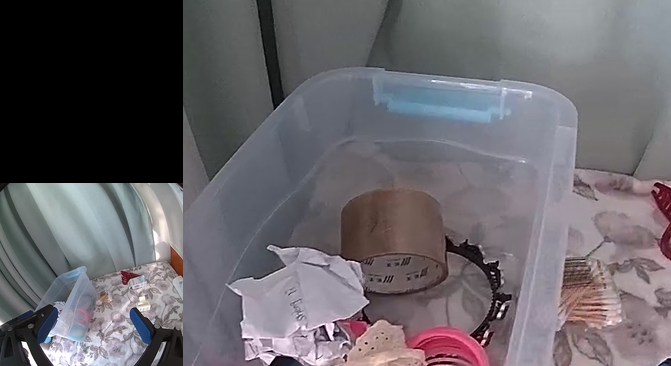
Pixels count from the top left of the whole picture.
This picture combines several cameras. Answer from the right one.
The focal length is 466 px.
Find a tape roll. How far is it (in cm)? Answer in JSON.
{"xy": [393, 241], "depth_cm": 34.2}
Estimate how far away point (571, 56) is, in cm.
39.1
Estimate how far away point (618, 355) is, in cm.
40.1
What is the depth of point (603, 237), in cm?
47.4
